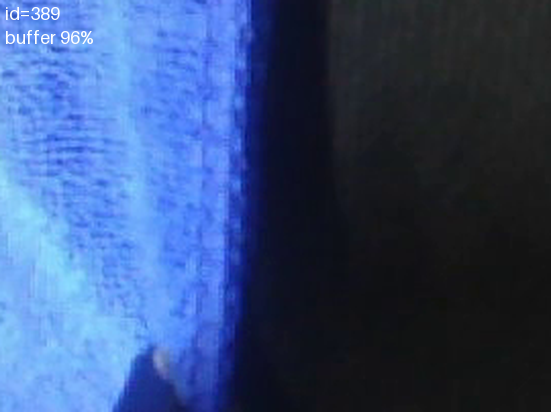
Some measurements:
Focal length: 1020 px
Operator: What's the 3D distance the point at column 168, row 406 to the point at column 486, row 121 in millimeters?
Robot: Approximately 41 mm
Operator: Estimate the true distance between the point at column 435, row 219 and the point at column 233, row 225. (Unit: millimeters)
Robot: Approximately 21 mm
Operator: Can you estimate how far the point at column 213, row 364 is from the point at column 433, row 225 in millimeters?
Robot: Approximately 29 mm
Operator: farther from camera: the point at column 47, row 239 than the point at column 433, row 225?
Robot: Yes
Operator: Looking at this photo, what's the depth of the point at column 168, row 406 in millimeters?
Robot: Approximately 102 mm
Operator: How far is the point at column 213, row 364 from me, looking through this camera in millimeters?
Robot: Approximately 110 mm
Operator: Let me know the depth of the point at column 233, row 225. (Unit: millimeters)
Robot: Approximately 107 mm
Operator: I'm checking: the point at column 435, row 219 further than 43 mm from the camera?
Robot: Yes
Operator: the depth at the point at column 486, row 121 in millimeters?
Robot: Approximately 91 mm
